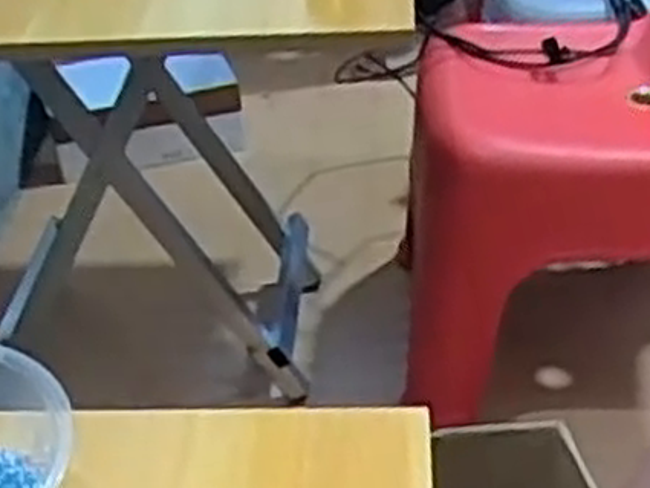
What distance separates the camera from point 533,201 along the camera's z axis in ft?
3.68

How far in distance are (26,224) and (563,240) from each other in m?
0.90

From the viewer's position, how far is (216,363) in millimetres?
1380

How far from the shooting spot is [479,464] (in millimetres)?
890

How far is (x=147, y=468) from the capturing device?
1.605ft

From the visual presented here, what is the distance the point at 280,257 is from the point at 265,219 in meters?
0.06

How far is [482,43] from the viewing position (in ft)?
4.34

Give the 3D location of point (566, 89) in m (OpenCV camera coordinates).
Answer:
(0.251, -0.159, 1.272)

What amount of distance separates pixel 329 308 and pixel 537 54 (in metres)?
0.39

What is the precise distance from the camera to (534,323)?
141.0 cm

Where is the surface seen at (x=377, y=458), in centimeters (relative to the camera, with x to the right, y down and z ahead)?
(2.2, 8.9, 49.0)

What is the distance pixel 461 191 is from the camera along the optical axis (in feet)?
3.73

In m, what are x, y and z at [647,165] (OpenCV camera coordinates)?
(0.296, -0.070, 1.121)

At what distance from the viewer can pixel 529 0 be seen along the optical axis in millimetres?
1477

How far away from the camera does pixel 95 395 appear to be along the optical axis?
1.40 meters

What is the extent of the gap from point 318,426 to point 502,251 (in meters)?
0.67
